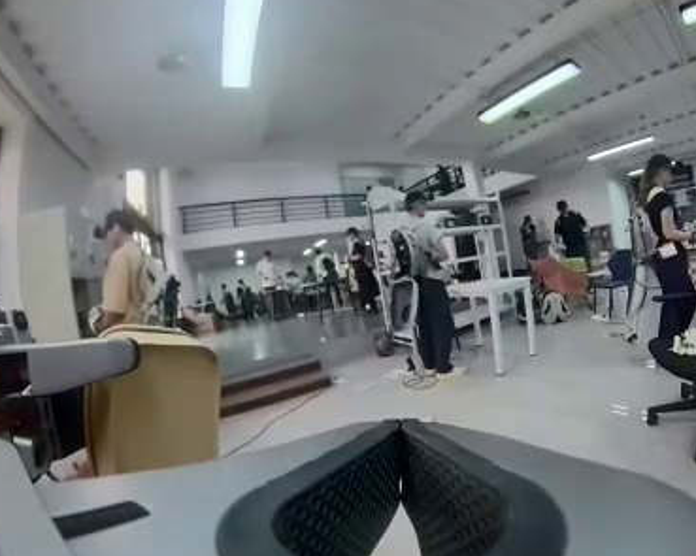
From the camera's viewpoint, the farther of the spot at pixel 572,293 and the spot at pixel 253,396 is the spot at pixel 572,293.
From where the picture was taken, the spot at pixel 176,183 is about 4.69 metres away.
From the viewpoint of this photo, the spot at pixel 387,409 is 1.99 metres away.
Straight-line distance, the spot at pixel 572,293 to the spot at pixel 208,234: 5.63 metres.
